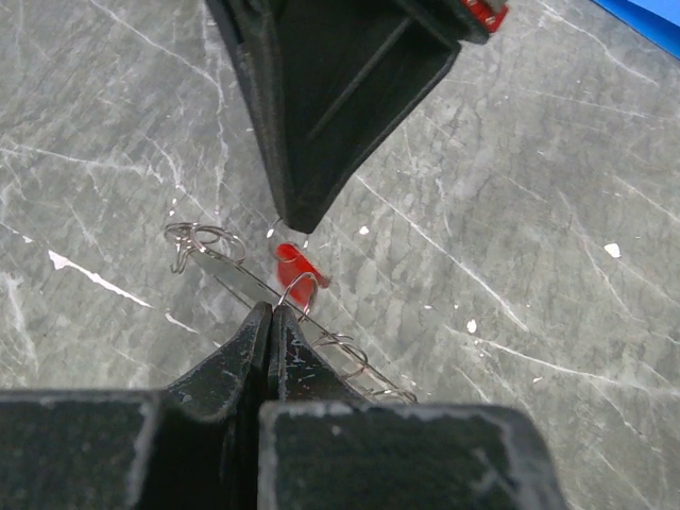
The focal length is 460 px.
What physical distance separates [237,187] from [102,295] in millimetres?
126

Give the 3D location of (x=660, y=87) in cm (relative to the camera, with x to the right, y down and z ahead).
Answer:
(23.9, -12.6, 36.8)

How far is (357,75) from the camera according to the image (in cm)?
13.8

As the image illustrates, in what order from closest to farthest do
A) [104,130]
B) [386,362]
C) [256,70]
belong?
1. [256,70]
2. [386,362]
3. [104,130]

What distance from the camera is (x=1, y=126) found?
38.5cm

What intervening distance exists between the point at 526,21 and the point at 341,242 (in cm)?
25.9

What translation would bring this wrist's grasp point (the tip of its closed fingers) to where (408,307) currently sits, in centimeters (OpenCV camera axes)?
(6.4, 1.5, 15.3)

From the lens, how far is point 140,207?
1.121ft

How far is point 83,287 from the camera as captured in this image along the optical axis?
31.5 centimetres

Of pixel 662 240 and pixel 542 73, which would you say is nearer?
pixel 662 240

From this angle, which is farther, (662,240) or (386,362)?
(662,240)

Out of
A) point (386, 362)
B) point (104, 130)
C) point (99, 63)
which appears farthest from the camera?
point (99, 63)

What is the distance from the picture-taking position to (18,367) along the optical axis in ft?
0.956

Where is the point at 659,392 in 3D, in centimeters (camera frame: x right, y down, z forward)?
(18.0, 7.8, 27.6)

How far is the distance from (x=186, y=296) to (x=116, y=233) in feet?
0.268

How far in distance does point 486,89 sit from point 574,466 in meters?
0.272

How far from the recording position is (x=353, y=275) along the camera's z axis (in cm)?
31.2

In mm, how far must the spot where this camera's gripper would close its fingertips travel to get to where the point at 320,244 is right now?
177

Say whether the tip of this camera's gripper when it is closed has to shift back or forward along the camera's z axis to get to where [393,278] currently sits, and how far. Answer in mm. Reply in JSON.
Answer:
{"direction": "forward", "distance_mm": 162}

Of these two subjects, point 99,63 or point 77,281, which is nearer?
point 77,281

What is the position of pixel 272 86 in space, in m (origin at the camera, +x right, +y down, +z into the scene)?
(-0.019, -0.047, 0.126)

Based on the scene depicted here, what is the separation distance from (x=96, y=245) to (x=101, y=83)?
171 mm

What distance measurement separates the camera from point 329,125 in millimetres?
148

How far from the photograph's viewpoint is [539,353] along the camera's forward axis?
28.7 centimetres

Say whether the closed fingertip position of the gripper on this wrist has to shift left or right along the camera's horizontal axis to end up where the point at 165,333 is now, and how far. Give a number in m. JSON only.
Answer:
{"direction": "left", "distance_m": 0.097}

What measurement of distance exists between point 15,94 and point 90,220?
0.178m

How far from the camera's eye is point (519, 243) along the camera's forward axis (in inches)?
12.50
